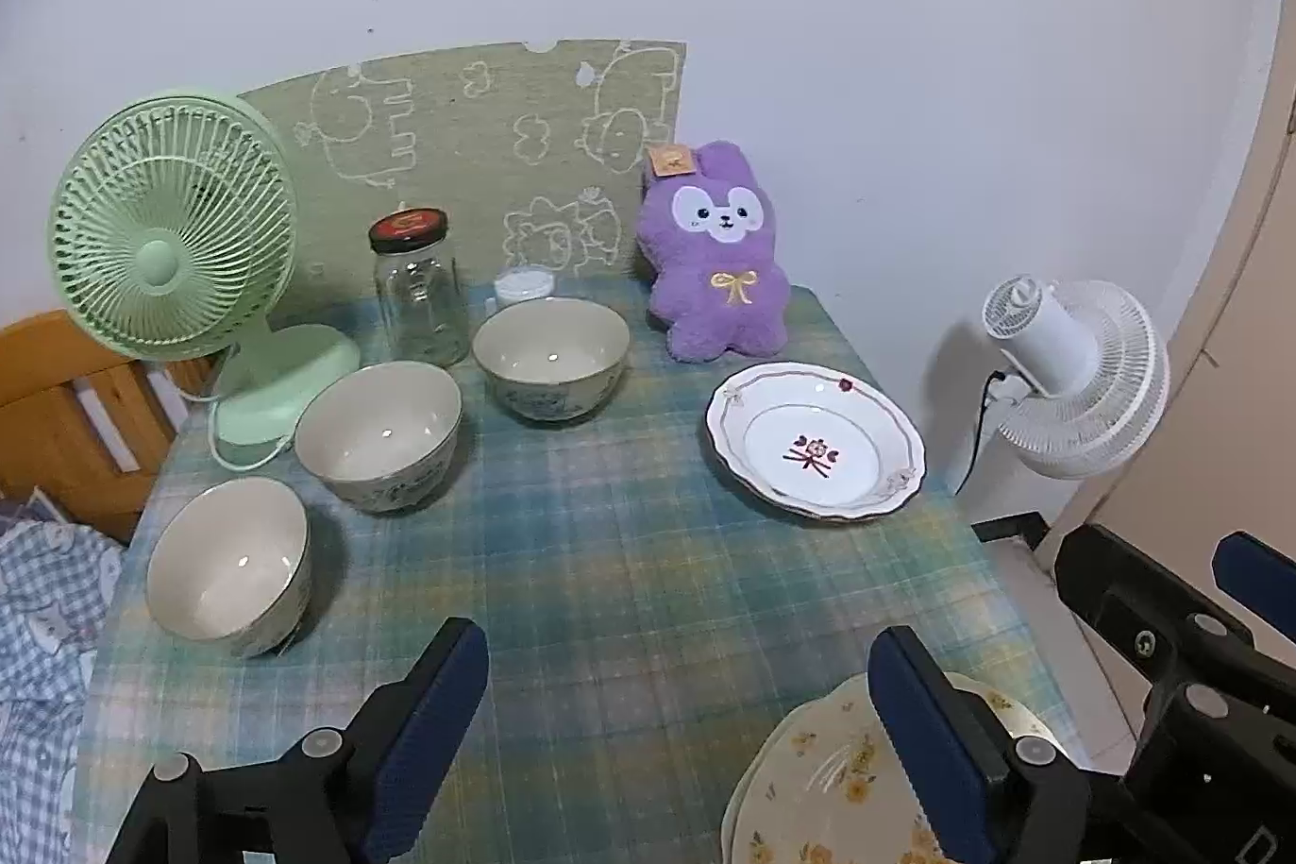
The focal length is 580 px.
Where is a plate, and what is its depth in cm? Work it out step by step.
Position in the image: (812, 439)
Edges: (710, 399), (920, 482)
Apparent size = sqrt((920 - 710)^2 + (482 - 399)^2) = 226 px
True size: about 17.5 cm
Distance = focal length * true size / apparent size = 580 * 17.5 / 226 = 44.9 cm
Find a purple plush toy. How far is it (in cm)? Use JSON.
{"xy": [707, 222], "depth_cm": 49.7}
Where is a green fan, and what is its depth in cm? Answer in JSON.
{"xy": [209, 210], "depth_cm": 25.7}
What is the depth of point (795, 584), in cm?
37.6
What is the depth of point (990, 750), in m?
0.067
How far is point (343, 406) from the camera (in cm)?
38.0
